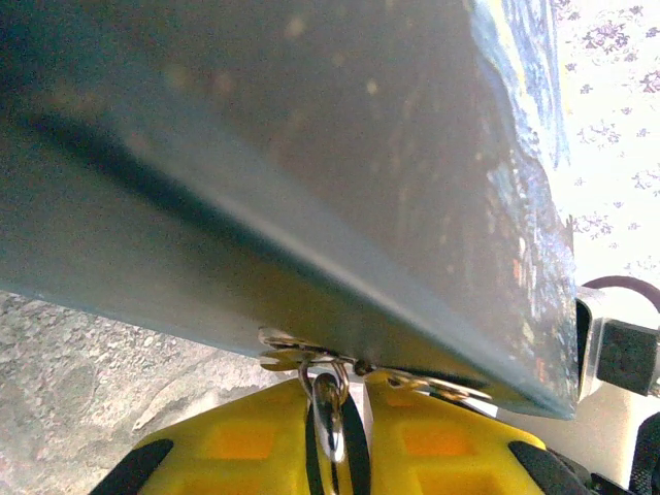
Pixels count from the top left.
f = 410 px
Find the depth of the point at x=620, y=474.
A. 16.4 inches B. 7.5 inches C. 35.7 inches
B

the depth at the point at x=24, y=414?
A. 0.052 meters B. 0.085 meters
B

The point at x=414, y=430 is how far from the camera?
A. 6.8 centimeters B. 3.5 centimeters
A

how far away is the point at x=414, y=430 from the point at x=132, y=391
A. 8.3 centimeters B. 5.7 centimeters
A

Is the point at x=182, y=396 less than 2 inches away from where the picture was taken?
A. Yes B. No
B

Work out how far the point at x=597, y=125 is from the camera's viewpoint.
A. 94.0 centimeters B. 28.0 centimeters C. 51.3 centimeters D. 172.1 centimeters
C

